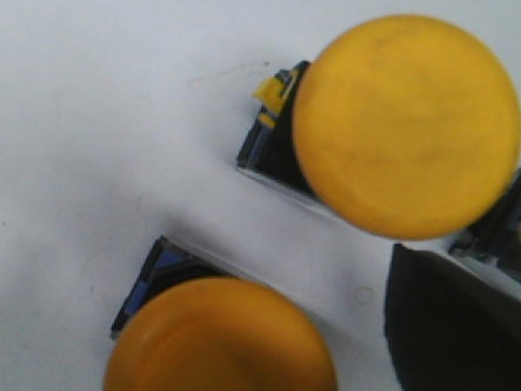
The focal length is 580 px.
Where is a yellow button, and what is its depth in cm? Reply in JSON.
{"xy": [220, 373], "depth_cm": 9.4}
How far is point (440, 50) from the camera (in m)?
0.099
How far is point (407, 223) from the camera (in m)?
0.098
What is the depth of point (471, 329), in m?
0.082
